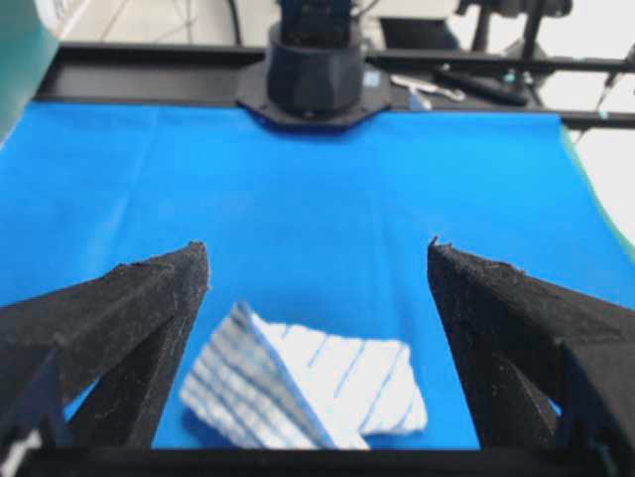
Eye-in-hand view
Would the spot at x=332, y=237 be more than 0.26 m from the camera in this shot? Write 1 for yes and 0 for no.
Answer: 1
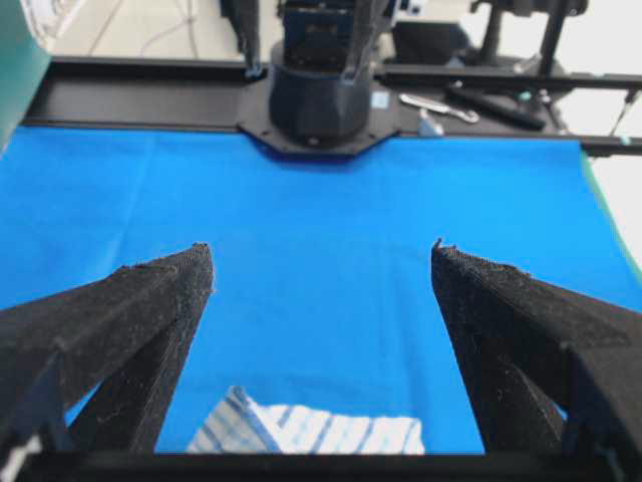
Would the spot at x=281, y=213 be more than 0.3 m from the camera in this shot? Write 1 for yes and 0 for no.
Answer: 1
